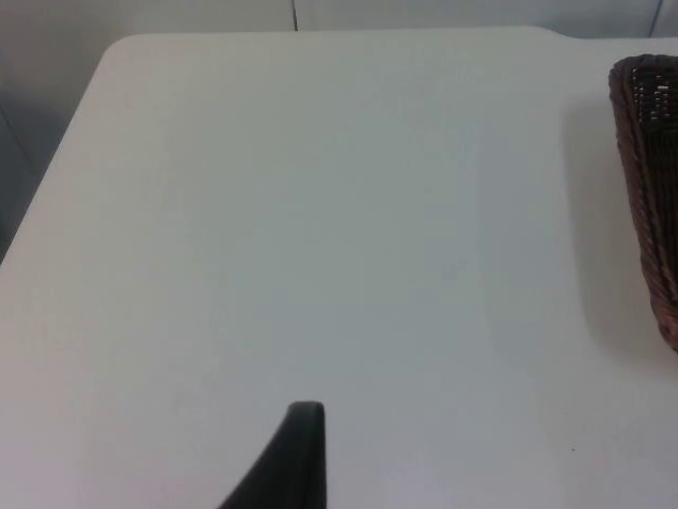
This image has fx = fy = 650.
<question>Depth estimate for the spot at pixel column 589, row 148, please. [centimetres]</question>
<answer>The spot at pixel column 589, row 148 sits about 59.9cm away.</answer>
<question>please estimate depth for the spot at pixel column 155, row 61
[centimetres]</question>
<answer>Roughly 72.4cm from the viewpoint.</answer>
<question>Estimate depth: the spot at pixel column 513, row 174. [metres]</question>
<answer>It's roughly 0.581m from the lens.</answer>
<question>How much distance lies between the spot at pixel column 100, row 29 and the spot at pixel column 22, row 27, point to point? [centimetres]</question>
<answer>They're about 9.0cm apart.</answer>
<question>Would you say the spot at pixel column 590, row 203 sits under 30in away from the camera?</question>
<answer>yes</answer>
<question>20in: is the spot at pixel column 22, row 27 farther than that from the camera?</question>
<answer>yes</answer>
